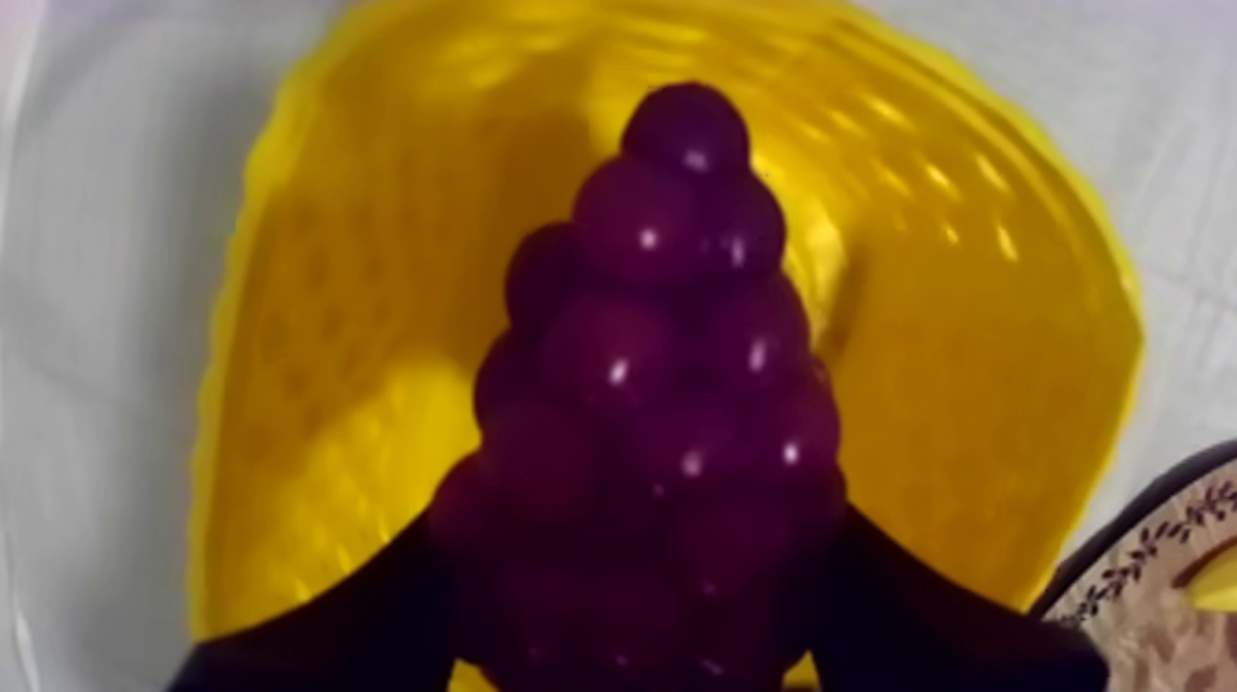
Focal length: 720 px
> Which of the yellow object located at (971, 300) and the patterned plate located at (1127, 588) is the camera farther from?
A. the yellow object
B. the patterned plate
B
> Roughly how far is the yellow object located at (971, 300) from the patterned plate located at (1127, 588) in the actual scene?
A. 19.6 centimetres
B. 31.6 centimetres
A
